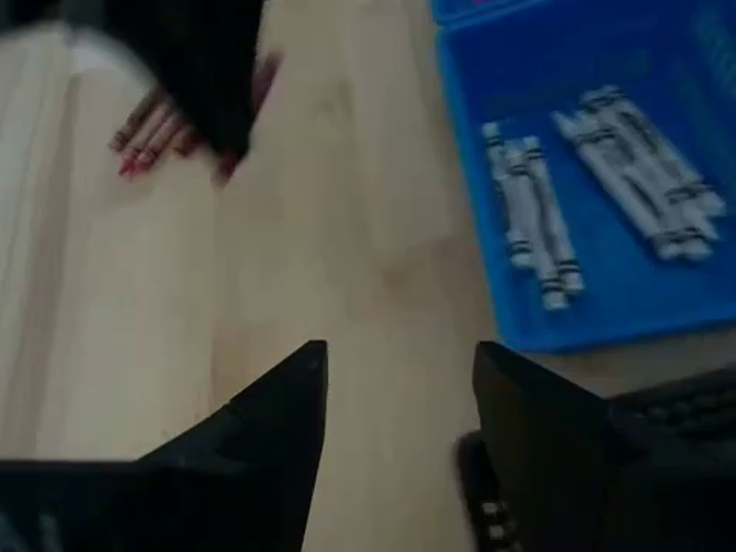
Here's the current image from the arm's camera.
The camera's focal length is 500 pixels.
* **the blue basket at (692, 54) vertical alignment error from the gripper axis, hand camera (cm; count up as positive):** 7.4
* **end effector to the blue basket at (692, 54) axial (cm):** 13.5
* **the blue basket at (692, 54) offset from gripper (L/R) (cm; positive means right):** 13.1
